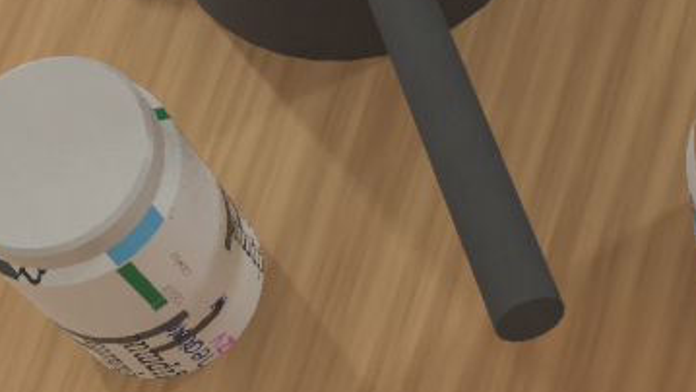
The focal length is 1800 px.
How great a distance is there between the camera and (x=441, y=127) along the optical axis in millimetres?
569

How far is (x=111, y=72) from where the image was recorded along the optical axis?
58.8 centimetres

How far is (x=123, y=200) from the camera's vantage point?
0.569 m

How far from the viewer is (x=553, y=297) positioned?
1.733 feet

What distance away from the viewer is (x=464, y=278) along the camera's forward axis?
26.29 inches

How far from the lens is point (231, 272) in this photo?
2.121 feet

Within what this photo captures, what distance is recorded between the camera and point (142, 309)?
61.4cm

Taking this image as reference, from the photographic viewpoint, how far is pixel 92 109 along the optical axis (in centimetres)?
58.4
